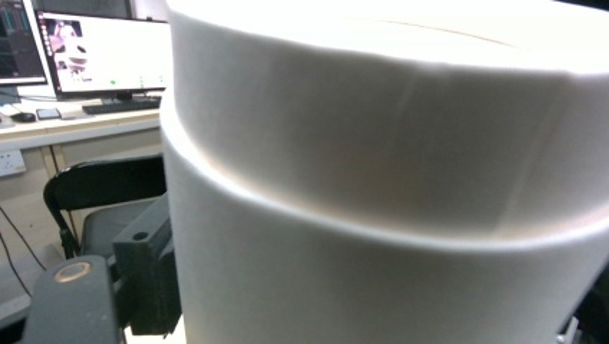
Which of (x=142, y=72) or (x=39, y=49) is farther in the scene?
(x=142, y=72)

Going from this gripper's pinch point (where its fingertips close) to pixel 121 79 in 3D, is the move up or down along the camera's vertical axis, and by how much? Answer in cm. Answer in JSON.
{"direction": "up", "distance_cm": 47.0}

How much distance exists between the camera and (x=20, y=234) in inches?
47.82

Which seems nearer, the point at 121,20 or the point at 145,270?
the point at 145,270

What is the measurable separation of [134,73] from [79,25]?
0.956 ft

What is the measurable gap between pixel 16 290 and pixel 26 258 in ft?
0.39

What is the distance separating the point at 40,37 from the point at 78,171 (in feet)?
2.94

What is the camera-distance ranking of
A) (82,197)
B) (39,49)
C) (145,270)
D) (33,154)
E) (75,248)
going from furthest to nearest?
(39,49) → (33,154) → (75,248) → (82,197) → (145,270)

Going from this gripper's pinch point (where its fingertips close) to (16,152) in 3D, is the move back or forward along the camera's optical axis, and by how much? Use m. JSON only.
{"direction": "forward", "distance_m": 0.999}

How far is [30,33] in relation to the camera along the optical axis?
4.198 ft

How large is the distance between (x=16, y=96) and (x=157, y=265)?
1927 millimetres

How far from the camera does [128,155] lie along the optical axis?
56.66 inches

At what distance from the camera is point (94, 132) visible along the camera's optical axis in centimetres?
128.5

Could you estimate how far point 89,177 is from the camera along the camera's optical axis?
838mm

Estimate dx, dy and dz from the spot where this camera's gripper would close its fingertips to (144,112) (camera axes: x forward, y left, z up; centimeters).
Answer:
(138.3, 77.8, 29.2)

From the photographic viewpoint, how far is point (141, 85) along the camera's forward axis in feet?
5.33

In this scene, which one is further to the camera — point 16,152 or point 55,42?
point 55,42

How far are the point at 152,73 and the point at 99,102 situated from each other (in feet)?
0.98

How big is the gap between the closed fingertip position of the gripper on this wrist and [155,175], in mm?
935

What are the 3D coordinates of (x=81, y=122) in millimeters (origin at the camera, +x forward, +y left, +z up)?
(1275, 917, 203)

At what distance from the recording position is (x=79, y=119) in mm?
1298

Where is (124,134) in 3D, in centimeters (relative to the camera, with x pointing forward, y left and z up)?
(139.6, 80.7, 16.9)

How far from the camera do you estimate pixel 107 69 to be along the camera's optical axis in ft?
4.90

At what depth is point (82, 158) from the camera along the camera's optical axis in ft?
4.24

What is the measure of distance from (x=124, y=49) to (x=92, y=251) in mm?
1024

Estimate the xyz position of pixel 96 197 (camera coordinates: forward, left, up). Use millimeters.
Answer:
(899, 600, -75)

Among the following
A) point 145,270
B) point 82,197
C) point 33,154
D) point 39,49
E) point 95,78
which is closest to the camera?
point 145,270
